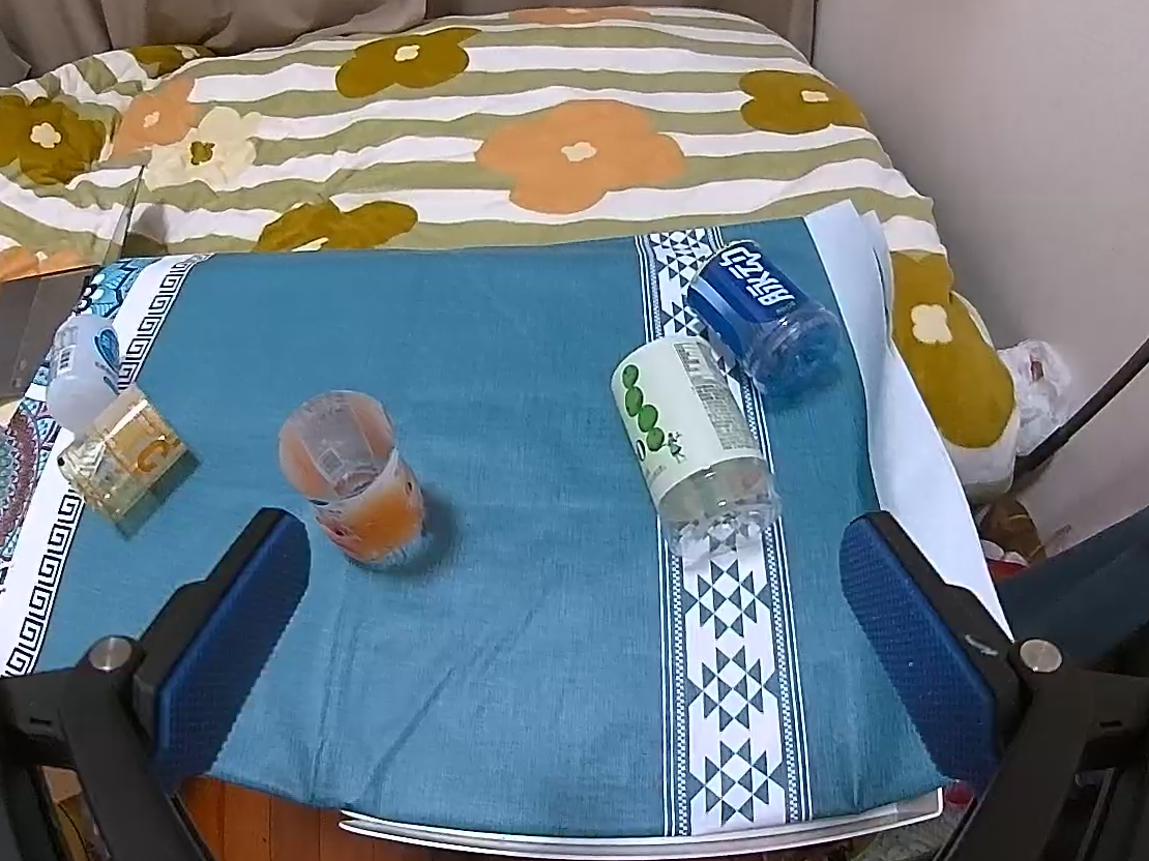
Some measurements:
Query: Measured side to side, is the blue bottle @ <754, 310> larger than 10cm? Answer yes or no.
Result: No
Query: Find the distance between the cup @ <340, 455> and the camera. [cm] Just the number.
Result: 27.4
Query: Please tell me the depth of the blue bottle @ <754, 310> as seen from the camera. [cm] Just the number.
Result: 36.9
